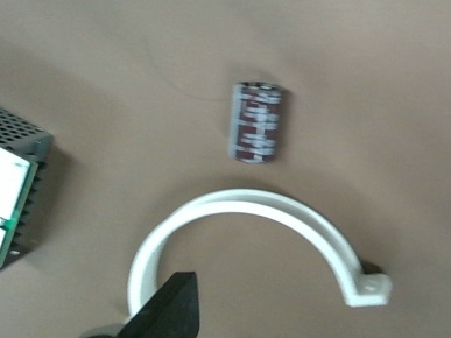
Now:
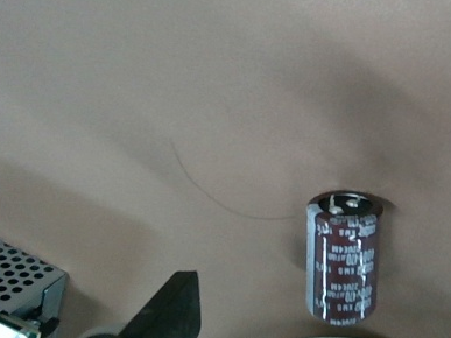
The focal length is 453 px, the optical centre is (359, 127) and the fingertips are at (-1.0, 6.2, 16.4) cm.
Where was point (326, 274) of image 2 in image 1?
[242, 126]
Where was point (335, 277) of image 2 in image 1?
[248, 129]
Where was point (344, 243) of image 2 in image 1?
[256, 106]
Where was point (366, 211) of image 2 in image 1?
[274, 90]
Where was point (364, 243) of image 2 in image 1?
[270, 108]
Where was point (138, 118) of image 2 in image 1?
[120, 19]
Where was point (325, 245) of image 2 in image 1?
[243, 106]
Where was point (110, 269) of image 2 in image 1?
[87, 133]
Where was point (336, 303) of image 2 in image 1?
[247, 147]
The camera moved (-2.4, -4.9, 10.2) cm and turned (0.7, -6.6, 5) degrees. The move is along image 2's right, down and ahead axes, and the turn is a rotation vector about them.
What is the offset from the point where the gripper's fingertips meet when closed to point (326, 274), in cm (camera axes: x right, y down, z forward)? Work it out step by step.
In image 1: (242, 126)
Lens distortion: small
Without the rotation = (242, 126) rotated by (-0.7, 6.6, -5) degrees = (297, 139)
Shift in y = 139 - 274 = -135 px
Pixels from centre = 139 - 127 = 12 px
Depth = (focal length × move down - pixels from centre × move ahead) / shift = (453 × (-4.9) - 12 × 10.2) / (-135) = (-2219.7 - 122.4) / (-135) = -2342.1 / (-135) = 17.3 cm
Right of the camera = (x - centre x) × depth / focal length = (326 - 359) × 17.3 / 453 = -1.3 cm
Down from the camera = (y - centre y) × depth / focal length = (274 - 127) × 17.3 / 453 = 5.6 cm
Offset = (right, down, depth) - fingertips = (-1.3, 5.6, 17.3) - (-1.0, 6.2, 16.4) = (-0.3, -0.6, 0.9) cm
Between the fingers? maybe
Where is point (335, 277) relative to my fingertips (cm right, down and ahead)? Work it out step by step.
In image 1: (248, 129)
Lens distortion: small
Without the rotation = (248, 129) rotated by (-0.7, 6.6, -5) degrees = (303, 142)
Shift in y = 142 - 277 = -135 px
Pixels from centre = 142 - 127 = 15 px
Depth = (focal length × move down - pixels from centre × move ahead) / shift = (453 × (-4.9) - 15 × 10.2) / (-135) = (-2219.7 - 153) / (-135) = -2372.7 / (-135) = 17.6 cm
Right of the camera = (x - centre x) × depth / focal length = (335 - 359) × 17.6 / 453 = -0.9 cm
Down from the camera = (y - centre y) × depth / focal length = (277 - 127) × 17.6 / 453 = 5.8 cm
Offset = (right, down, depth) - fingertips = (-0.9, 5.8, 17.6) - (-1.0, 6.2, 16.4) = (0.1, -0.4, 1.2) cm
Between the fingers? maybe
